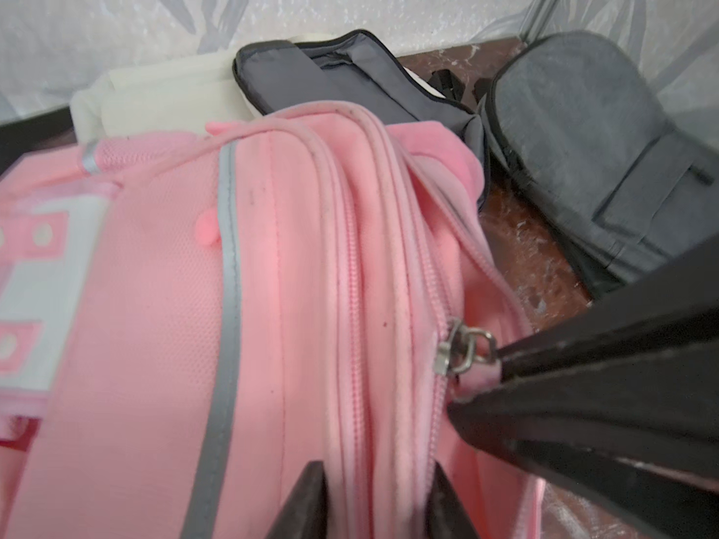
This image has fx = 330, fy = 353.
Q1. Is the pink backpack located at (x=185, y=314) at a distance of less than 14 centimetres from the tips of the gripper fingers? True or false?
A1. true

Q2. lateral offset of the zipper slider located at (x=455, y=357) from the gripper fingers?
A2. right: 1.9 centimetres

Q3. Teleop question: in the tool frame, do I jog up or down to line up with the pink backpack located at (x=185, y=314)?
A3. up

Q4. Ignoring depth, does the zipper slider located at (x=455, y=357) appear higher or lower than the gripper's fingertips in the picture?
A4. higher

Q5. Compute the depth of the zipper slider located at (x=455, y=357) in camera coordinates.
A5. 7.8 centimetres

